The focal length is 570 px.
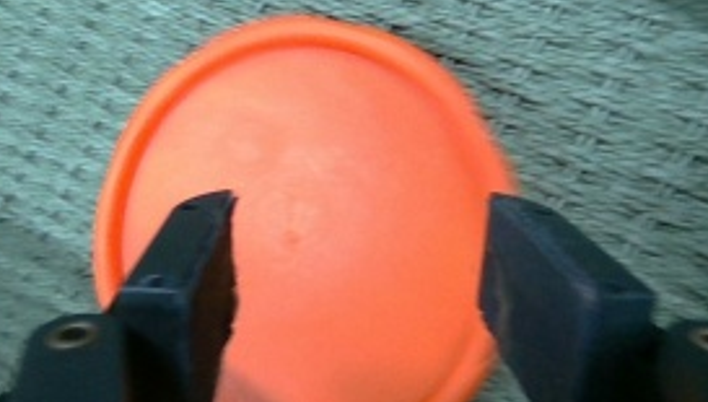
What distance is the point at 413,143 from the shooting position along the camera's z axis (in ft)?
0.59

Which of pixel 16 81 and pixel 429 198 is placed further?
pixel 16 81

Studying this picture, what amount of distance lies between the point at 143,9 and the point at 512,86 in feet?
0.49

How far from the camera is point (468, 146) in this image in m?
0.17

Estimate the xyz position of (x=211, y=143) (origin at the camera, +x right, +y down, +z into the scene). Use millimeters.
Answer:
(-50, -20, 194)

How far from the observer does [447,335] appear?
17.1 cm

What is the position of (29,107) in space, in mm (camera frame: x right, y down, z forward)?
(-142, -41, 234)

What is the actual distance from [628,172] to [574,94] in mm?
30

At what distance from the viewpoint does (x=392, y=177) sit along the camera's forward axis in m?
0.18

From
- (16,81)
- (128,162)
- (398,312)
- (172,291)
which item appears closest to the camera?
(172,291)

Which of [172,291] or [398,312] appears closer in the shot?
[172,291]

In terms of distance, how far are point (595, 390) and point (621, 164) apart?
0.13m

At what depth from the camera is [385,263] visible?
179 mm

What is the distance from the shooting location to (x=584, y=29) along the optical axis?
0.624 ft

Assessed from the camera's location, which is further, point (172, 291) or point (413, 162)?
point (413, 162)

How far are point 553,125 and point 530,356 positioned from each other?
121mm

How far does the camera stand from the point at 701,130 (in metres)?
0.18

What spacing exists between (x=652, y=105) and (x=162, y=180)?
0.537ft

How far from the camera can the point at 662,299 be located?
0.584ft

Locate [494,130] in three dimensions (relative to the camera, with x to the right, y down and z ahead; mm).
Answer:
(46, -24, 193)

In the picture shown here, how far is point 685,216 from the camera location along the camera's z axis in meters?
0.18

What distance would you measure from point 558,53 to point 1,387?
0.24m

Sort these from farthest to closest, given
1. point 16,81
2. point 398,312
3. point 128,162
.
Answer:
point 16,81, point 128,162, point 398,312
